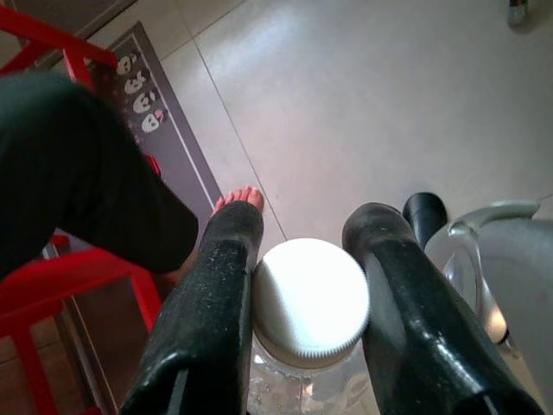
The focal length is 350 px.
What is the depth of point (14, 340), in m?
0.783
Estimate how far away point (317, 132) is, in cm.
65.3
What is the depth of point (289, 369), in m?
0.075
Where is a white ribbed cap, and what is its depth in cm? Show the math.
Position in the image: (309, 289)
Edge pixels: (310, 239), (310, 367)
Size in pixels = 367 - 239 = 128 px
Physical size ≈ 2.8 cm
Depth = focal length · physical size / size in pixels = 350 · 2.8 / 128 = 7.7 cm
